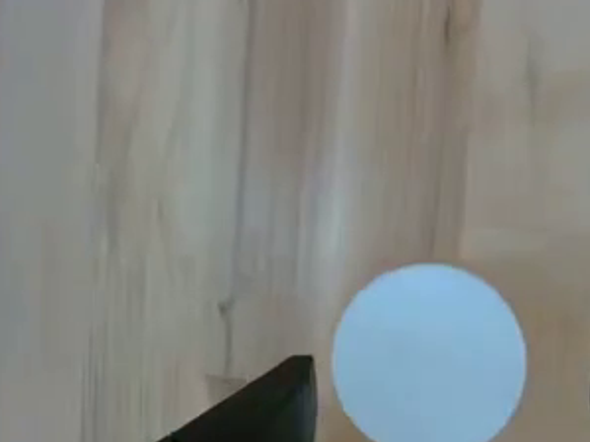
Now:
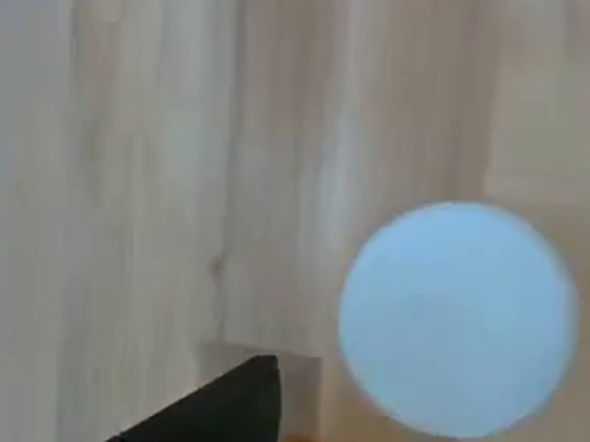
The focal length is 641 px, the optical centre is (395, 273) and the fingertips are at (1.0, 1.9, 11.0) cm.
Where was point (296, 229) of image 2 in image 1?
[295, 277]
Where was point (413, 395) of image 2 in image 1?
[393, 425]
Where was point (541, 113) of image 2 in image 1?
[509, 177]
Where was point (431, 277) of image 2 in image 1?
[408, 327]
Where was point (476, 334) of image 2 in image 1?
[446, 374]
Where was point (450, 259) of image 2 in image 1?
[425, 312]
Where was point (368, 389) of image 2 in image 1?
[355, 420]
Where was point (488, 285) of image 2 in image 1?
[456, 334]
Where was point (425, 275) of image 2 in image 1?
[404, 325]
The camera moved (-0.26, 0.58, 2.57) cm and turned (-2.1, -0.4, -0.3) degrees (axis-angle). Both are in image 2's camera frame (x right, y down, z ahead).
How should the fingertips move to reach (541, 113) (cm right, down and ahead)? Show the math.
Same point in image 1: (509, 177)
Lens distortion: small
With the camera's turn undone = (509, 177) rotated by (2.1, 0.4, 0.3) degrees = (515, 153)
Shift in y = 153 - 113 = 40 px
Pixels from centre = 153 - 273 = -120 px
Depth = (focal length * move down - pixels from centre * move ahead) / shift = (641 * 0.58 - (-120) * 2.57) / 40 = (371.78 - (-308.4)) / 40 = 680.18 / 40 = 17.0 cm
Right of the camera = (x - centre x) * depth / focal length = (541 - 395) * 17.0 / 641 = 3.9 cm
Down from the camera = (y - centre y) * depth / focal length = (113 - 273) * 17.0 / 641 = -4.2 cm
From the fingertips = (right, down, depth) - fingertips = (3.9, -4.2, 17.0) - (1.0, 1.9, 11.0) = (2.9, -6.1, 6.0) cm
Would the fingertips close on that exact spot? no
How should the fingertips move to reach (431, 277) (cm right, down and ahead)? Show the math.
Same point in image 1: (408, 327)
Lens distortion: small
With the camera's turn undone = (408, 327) rotated by (2.1, 0.4, 0.3) degrees = (412, 303)
Shift in y = 303 - 277 = 26 px
Pixels from centre = 303 - 273 = 30 px
Depth = (focal length * move down - pixels from centre * move ahead) / shift = (641 * 0.58 - 30 * 2.57) / 26 = (371.78 - 77.1) / 26 = 294.68 / 26 = 11.3 cm
Right of the camera = (x - centre x) * depth / focal length = (431 - 395) * 11.3 / 641 = 0.6 cm
Down from the camera = (y - centre y) * depth / focal length = (277 - 273) * 11.3 / 641 = 0.1 cm
From the fingertips = (right, down, depth) - fingertips = (0.6, 0.1, 11.3) - (1.0, 1.9, 11.0) = (-0.4, -1.8, 0.3) cm
Would the fingertips close on that exact spot? maybe
